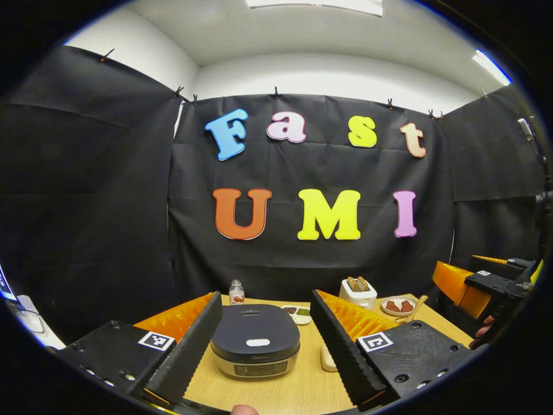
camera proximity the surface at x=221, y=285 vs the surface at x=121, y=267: The surface at x=121, y=267
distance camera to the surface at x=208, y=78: 1422 mm
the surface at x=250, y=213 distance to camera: 1009 mm
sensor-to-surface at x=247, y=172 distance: 1011 mm
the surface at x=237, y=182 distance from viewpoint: 1009 mm
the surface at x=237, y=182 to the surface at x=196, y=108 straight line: 644 mm
